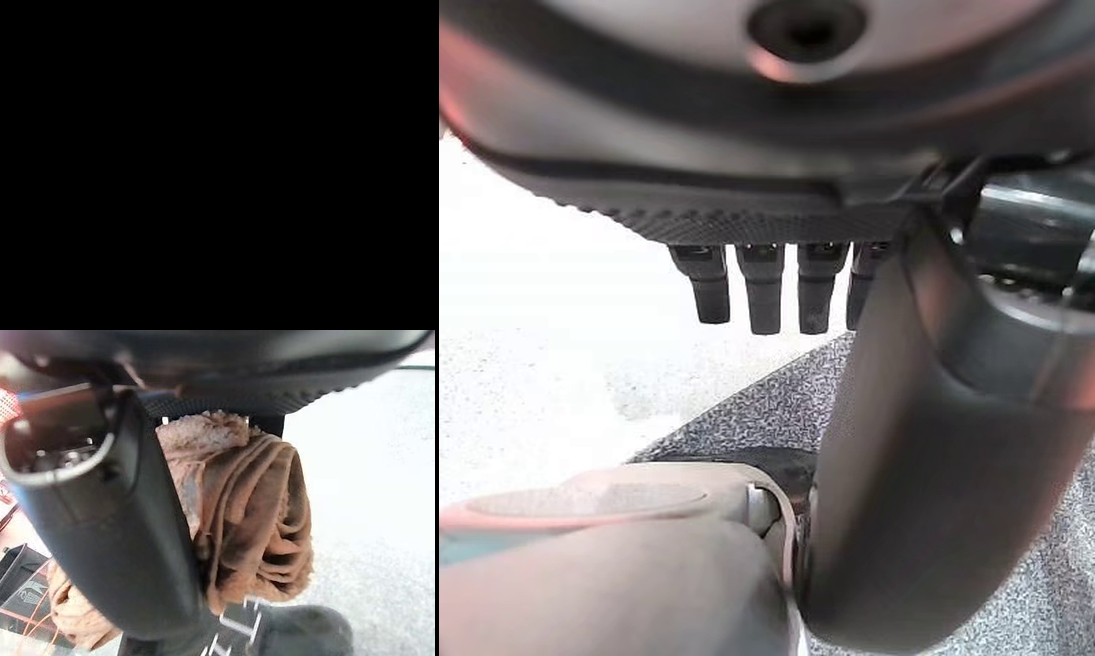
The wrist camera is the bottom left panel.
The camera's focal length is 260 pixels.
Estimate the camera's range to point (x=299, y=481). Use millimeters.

101 millimeters

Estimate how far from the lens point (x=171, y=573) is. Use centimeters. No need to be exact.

7 centimeters

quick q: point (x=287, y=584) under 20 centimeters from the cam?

yes

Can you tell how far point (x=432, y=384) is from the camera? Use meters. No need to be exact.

0.61 meters

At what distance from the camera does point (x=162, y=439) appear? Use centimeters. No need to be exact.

9 centimeters

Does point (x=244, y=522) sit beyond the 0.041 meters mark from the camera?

yes

